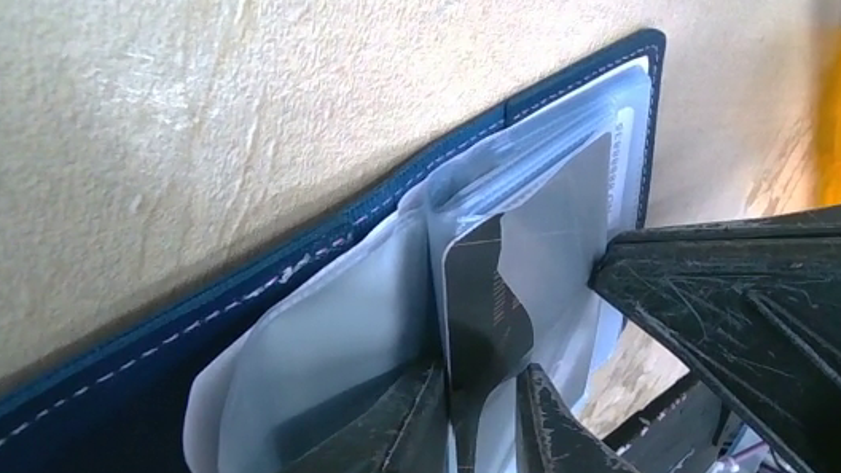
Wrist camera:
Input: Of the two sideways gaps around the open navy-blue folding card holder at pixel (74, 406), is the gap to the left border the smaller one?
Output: yes
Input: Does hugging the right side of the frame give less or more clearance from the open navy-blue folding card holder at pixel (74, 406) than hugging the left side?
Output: more
